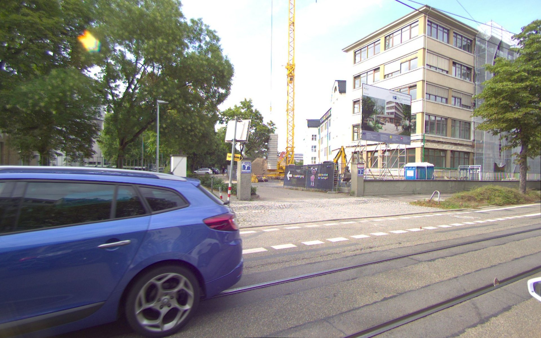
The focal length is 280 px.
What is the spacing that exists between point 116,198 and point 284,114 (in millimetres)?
40220

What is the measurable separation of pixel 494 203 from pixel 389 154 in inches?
1065

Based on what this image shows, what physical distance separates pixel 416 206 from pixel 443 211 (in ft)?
6.32

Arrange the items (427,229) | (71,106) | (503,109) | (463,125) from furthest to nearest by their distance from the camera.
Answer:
(463,125), (503,109), (71,106), (427,229)

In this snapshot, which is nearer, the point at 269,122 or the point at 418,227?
the point at 418,227

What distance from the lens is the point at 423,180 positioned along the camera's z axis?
791 inches

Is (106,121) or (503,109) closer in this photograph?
(106,121)

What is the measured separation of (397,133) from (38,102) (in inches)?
831

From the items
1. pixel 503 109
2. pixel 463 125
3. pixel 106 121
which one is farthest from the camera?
pixel 463 125

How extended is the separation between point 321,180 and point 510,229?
41.5ft

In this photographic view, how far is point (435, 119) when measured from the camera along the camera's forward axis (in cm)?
4180

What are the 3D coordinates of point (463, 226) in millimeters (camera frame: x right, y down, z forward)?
(5417, 1507, 7859)

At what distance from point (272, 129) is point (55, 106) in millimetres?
30398

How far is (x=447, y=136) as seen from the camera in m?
37.5

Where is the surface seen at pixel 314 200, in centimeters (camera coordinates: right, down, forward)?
(203, 138, 1332)

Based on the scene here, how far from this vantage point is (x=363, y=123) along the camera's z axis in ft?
58.5

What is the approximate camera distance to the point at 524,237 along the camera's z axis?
21.5 ft

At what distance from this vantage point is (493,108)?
59.3ft

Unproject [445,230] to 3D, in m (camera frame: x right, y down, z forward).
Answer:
(4.51, 1.48, 7.22)

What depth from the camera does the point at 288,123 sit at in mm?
41363

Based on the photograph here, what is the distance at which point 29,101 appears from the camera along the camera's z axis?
45.5ft

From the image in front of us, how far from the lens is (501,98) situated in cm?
1721
